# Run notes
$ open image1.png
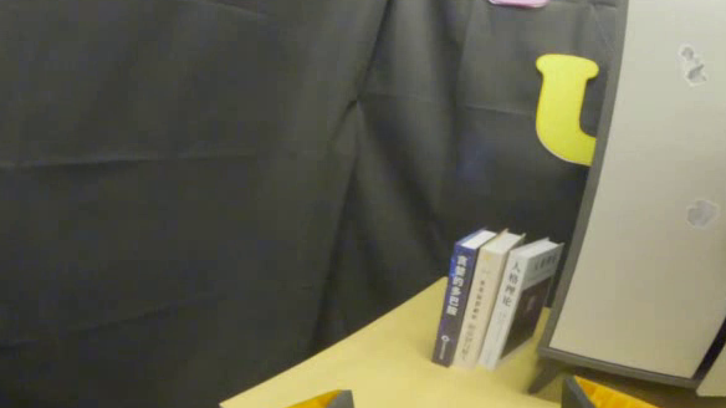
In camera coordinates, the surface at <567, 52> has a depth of 91cm.
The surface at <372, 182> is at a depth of 121cm.
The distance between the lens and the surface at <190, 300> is 87cm.
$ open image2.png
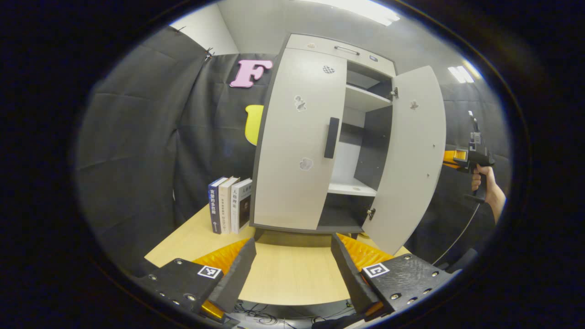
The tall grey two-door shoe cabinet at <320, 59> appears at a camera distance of 43cm.
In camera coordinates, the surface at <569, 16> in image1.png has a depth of 89cm.
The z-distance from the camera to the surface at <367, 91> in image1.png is 116cm.
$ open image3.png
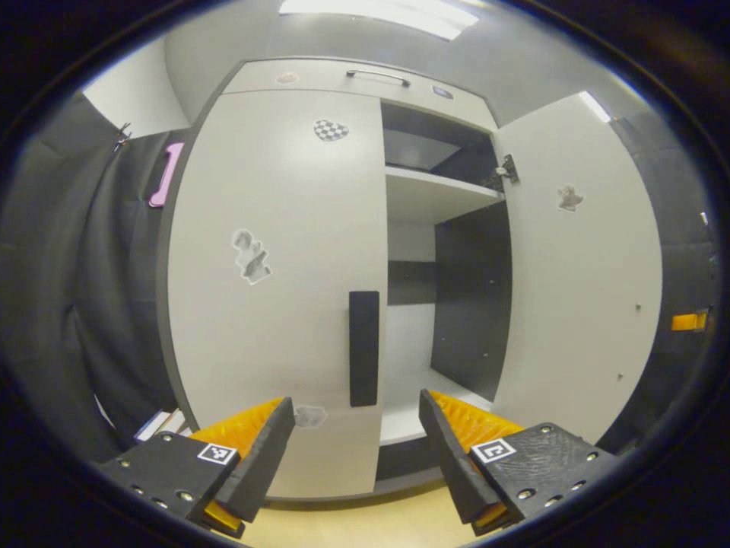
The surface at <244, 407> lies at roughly 24cm from the camera.
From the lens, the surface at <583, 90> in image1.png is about 89cm away.
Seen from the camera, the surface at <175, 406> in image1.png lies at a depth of 85cm.
